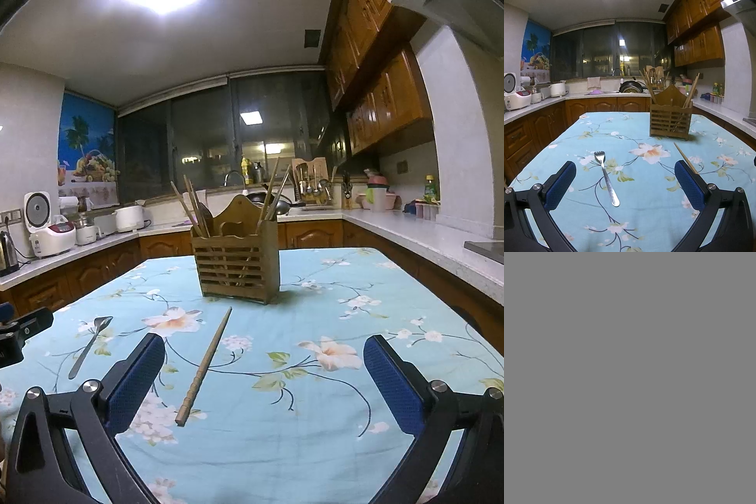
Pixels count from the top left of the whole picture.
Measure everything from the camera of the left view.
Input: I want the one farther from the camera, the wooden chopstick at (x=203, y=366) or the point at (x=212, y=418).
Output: wooden chopstick at (x=203, y=366)
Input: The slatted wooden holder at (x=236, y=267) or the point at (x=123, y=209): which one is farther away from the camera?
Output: point at (x=123, y=209)
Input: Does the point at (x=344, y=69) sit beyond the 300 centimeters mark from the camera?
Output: nope
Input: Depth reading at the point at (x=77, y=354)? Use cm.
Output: 25.7
